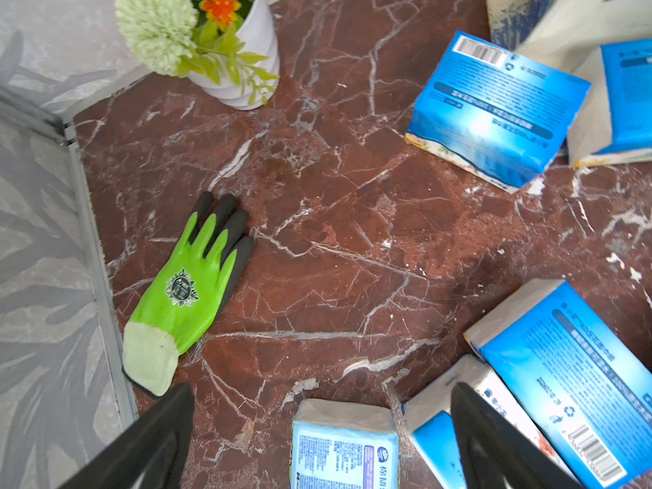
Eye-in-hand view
(1) With respect to the green glove at 192,287, does a leftward slide of the gripper in the camera image move it away from it or toward it?
Solution: Toward it
(2) If someone pokes the left side of the pale-blue plastic-wrapped tissue pack at 346,442 from the camera's perspective, does it slide closer or farther with respect to the green glove at 192,287?
Solution: Farther
(3) One person says the pale-blue plastic-wrapped tissue pack at 346,442 is left of the paler blue tissue pack at 607,415 in the camera view; another says right. Which word did the mistaken person use: left or right?
Solution: Right
(4) Is the claim 'the green glove at 192,287 is nearer the camera than the paler blue tissue pack at 607,415' true?
Solution: No
(5) If this scene were split into depth-ordered layers for compositing, would the layer for the paler blue tissue pack at 607,415 sit below the layer for the green glove at 192,287?
Solution: No
(6) If the paler blue tissue pack at 607,415 were pushed a little toward the left edge of the frame, would it get farther from the centre?
Solution: No
